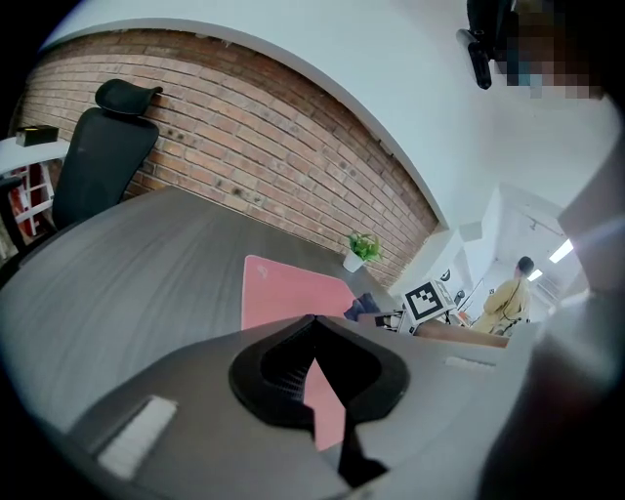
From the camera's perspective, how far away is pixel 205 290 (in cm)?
23.6

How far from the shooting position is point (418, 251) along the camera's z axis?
126.2 centimetres

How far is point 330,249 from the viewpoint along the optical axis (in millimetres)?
910

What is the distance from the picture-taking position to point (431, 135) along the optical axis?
588 millimetres

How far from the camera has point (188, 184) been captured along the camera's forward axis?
1.663 feet

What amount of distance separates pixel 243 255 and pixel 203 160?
485mm

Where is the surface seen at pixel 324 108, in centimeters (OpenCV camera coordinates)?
(4.5, -62.9, 52.9)

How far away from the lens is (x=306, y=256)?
0.637 m

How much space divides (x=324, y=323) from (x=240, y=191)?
0.684 meters

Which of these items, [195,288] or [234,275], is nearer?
[195,288]

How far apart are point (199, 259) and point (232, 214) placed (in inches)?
14.30

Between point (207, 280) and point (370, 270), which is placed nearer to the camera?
point (207, 280)

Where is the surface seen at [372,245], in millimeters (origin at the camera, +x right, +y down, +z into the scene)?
(301, -1, 738)

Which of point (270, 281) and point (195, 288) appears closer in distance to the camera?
point (195, 288)

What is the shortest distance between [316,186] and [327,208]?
135 millimetres

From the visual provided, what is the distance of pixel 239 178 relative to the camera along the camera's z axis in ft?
1.889

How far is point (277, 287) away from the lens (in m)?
0.362

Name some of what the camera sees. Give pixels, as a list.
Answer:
- black office chair (98, 146)
